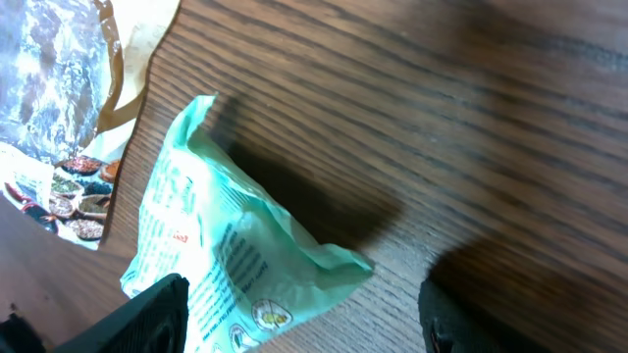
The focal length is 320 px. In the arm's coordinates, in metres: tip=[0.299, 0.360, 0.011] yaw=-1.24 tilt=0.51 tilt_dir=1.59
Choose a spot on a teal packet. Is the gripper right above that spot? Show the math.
Teal packet: at (221, 235)
Spot straight below the gripper: (310, 291)
Gap right in the picture: about -0.025 m
Gap up in the picture: about 0.016 m
Picture right, in the arm's axes = (cos(yaw), sin(yaw)) = (cos(-1.24), sin(-1.24)) = (0.325, -0.946)
Picture up, in the arm's axes = (-sin(yaw), cos(yaw)) = (0.946, 0.325)
Move = gap right * picture right + gap up * picture up = -0.025 * (0.325, -0.946) + 0.016 * (0.946, 0.325) = (0.007, 0.029) m
New position = tip + move = (0.299, 0.360) + (0.007, 0.029) = (0.306, 0.389) m
Length of the move = sqrt(0.007^2 + 0.029^2) = 0.030 m
Lined up (within 0.02 m)? 0.030 >= 0.02, so no
